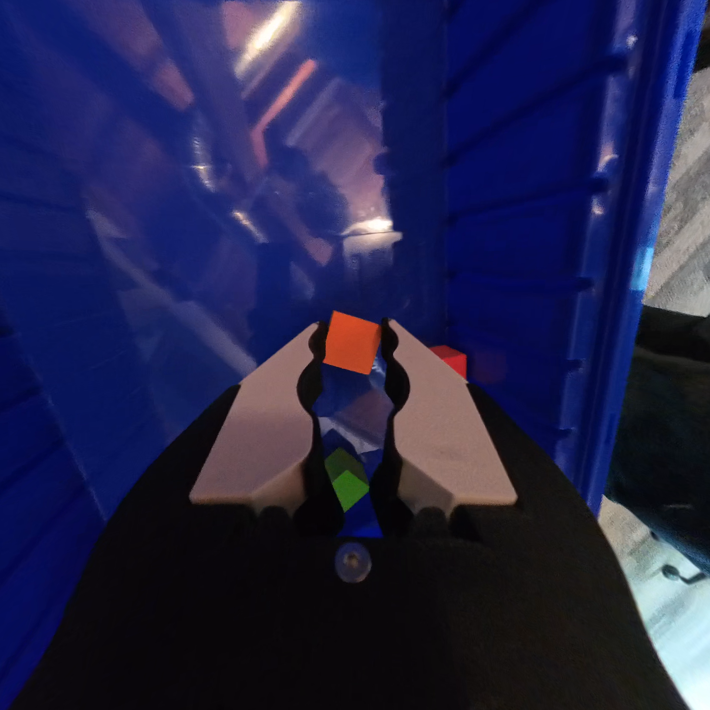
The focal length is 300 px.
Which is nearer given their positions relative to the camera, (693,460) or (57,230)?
(57,230)

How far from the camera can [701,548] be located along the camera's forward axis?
227 mm

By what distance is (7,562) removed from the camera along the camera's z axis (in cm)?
12.6

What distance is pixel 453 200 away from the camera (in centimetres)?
17.3

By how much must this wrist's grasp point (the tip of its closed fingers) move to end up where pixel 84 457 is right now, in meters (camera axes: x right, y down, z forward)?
(-0.157, 0.075, 0.021)

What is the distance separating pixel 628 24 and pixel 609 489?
1.246 feet

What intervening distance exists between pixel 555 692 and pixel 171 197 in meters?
0.202

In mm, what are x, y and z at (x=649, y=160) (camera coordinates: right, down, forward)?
(90, -59, 91)

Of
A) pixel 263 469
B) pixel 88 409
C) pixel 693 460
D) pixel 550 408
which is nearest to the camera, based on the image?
pixel 263 469

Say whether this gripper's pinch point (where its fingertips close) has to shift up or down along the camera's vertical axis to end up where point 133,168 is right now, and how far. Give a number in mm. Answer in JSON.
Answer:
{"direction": "up", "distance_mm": 74}

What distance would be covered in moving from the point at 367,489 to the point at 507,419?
135 millimetres

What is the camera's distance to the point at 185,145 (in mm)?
145

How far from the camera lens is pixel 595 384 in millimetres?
119

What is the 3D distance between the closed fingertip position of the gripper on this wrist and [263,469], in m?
0.096

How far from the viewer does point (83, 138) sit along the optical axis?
135mm

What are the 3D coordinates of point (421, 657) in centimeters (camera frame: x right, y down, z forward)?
(0.9, 4.0, 4.0)

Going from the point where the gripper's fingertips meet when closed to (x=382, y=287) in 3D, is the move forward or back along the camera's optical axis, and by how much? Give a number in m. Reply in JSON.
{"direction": "forward", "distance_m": 0.033}

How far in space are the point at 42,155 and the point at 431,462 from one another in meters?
0.205

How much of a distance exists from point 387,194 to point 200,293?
11.9 cm

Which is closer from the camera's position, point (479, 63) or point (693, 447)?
point (479, 63)

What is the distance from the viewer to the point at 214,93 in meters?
0.141

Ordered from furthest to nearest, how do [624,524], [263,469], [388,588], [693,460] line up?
[624,524] > [693,460] > [263,469] > [388,588]

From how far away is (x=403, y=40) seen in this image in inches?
5.91

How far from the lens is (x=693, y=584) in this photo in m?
1.620

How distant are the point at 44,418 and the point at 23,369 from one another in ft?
0.088

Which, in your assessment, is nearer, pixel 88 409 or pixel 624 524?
pixel 88 409

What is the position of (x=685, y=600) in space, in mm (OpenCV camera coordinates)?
(1840, 1370, 1660)
